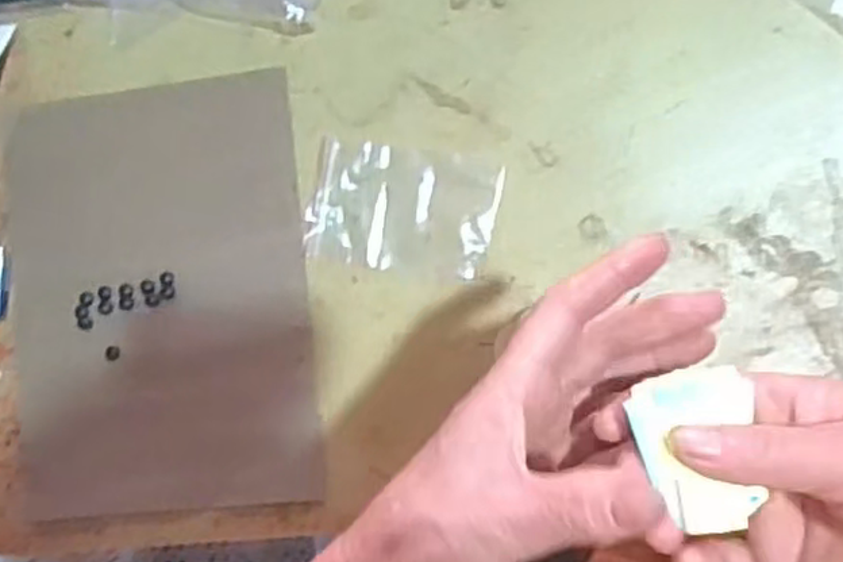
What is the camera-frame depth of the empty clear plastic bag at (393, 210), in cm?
55.8
